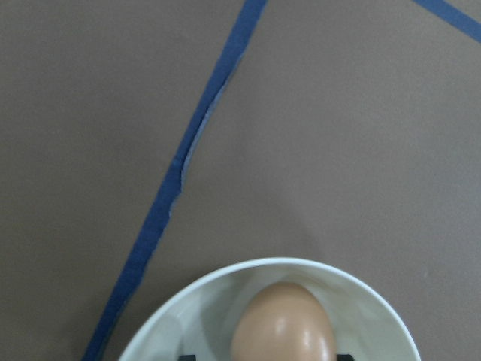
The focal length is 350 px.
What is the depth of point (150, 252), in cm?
16.3
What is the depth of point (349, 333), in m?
0.17
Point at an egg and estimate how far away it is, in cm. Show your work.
Pixel: (283, 327)
Edges: (240, 321), (329, 321)
Size in the image = 329 − 240 = 89 px
Physical size ≈ 4.1 cm
Depth = focal length × physical size ÷ size in the image = 350 × 4.1 ÷ 89 = 16.1 cm
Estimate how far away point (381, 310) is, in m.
0.15
